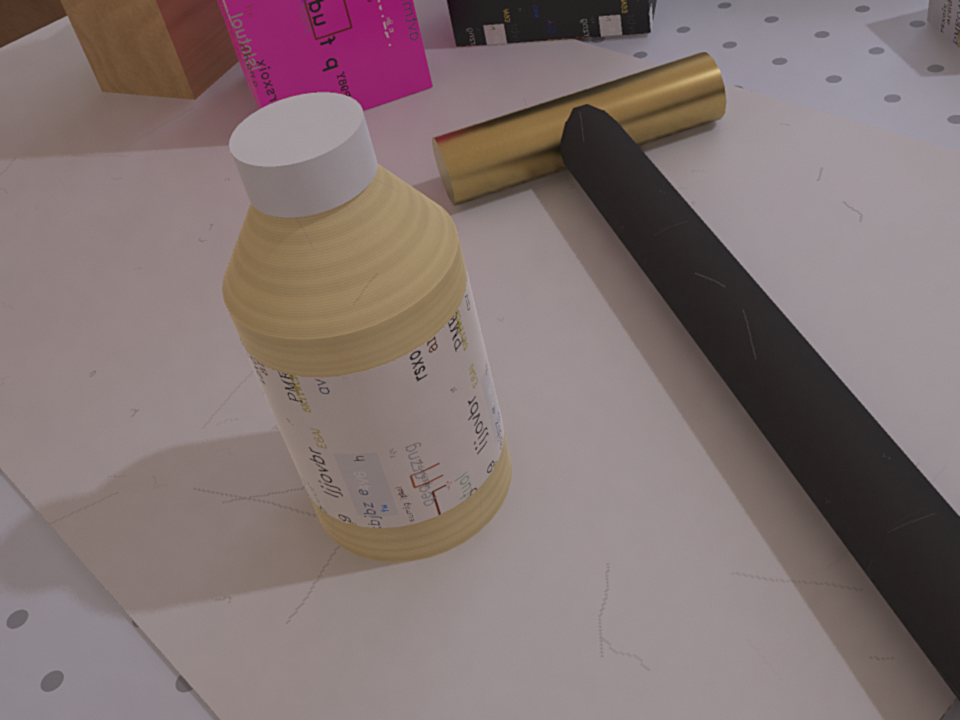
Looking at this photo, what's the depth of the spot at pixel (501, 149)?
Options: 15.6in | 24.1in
15.6in
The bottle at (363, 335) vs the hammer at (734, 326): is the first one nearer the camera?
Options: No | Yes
Yes
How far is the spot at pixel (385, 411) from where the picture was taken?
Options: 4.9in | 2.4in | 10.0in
10.0in
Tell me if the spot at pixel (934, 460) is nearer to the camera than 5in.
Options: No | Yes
No
